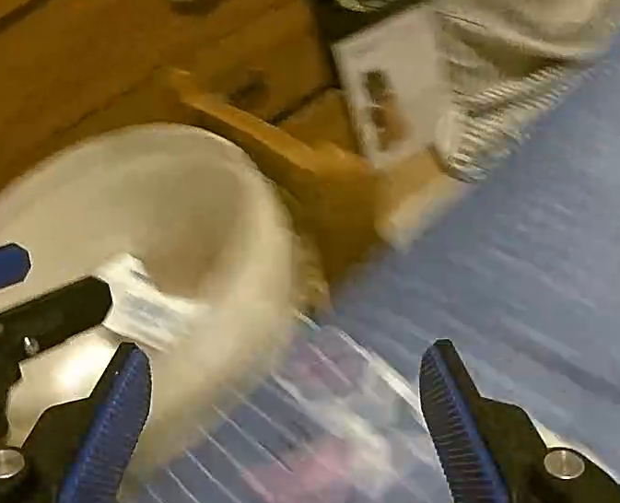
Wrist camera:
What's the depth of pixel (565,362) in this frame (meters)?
0.239

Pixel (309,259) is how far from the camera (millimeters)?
357

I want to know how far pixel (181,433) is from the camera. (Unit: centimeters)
26.2

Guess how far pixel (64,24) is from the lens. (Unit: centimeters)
60.0

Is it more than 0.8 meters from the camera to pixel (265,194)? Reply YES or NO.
NO

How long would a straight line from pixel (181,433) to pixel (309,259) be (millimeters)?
141

